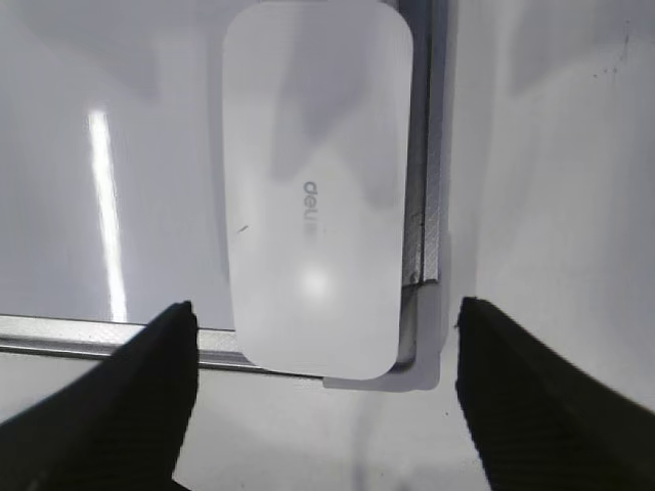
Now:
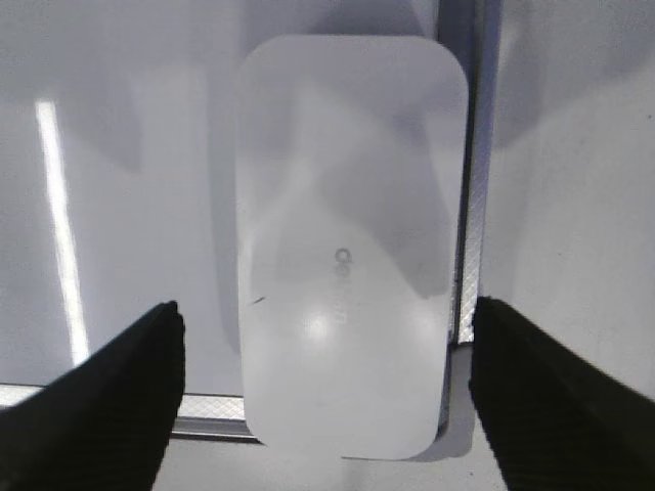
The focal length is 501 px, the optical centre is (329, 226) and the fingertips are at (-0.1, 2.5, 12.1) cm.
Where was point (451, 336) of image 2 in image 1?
[416, 274]
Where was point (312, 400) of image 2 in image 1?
[290, 319]
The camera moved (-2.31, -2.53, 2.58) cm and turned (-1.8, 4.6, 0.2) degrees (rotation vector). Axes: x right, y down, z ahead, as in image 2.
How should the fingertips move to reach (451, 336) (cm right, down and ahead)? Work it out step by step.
In image 1: (416, 274)
Lens distortion: small
Corrected for the turn = (416, 274) rotated by (1.8, -4.6, -0.2) degrees = (375, 257)
Shift in y = 257 - 336 = -79 px
Pixels from centre = 257 - 226 = 31 px
Depth = (focal length × move down - pixels from centre × move ahead) / shift = (501 × (-2.53) - 31 × 2.58) / (-79) = (-1267.53 - 79.98) / (-79) = -1347.51 / (-79) = 17.1 cm
Right of the camera = (x - centre x) × depth / focal length = (451 - 329) × 17.1 / 501 = 4.2 cm
Down from the camera = (y - centre y) × depth / focal length = (336 - 226) × 17.1 / 501 = 3.8 cm
From the fingertips = (right, down, depth) - fingertips = (4.2, 3.8, 17.1) - (-0.1, 2.5, 12.1) = (4.3, 1.3, 5.0) cm
Between the fingers? no
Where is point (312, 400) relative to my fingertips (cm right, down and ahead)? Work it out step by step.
In image 1: (290, 319)
Lens distortion: small
Corrected for the turn = (290, 319) rotated by (1.8, -4.6, -0.2) degrees = (250, 304)
Shift in y = 304 - 400 = -96 px
Pixels from centre = 304 - 226 = 78 px
Depth = (focal length × move down - pixels from centre × move ahead) / shift = (501 × (-2.53) - 78 × 2.58) / (-96) = (-1267.53 - 201.24) / (-96) = -1468.77 / (-96) = 15.3 cm
Right of the camera = (x - centre x) × depth / focal length = (312 - 329) × 15.3 / 501 = -0.5 cm
Down from the camera = (y - centre y) × depth / focal length = (400 - 226) × 15.3 / 501 = 5.3 cm
From the fingertips = (right, down, depth) - fingertips = (-0.5, 5.3, 15.3) - (-0.1, 2.5, 12.1) = (-0.4, 2.8, 3.2) cm
Between the fingers? no
